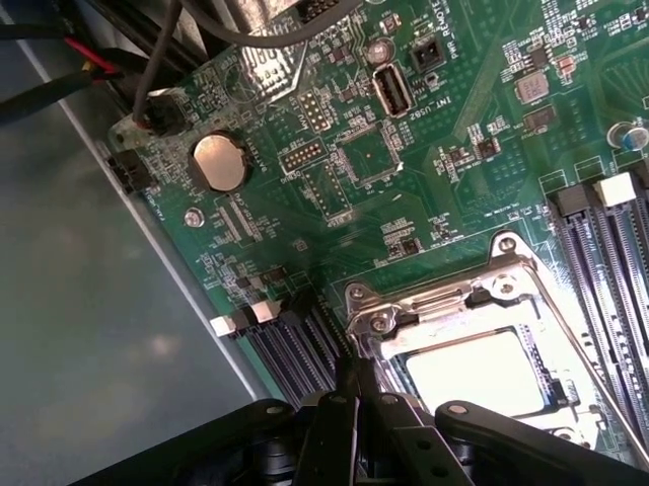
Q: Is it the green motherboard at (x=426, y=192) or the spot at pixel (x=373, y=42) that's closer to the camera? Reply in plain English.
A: The spot at pixel (x=373, y=42) is the nearer one.
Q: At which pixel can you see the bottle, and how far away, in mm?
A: I can't tell, because I don't see any bottle.
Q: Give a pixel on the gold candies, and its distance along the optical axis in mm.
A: The camera can't see the gold candies from here.
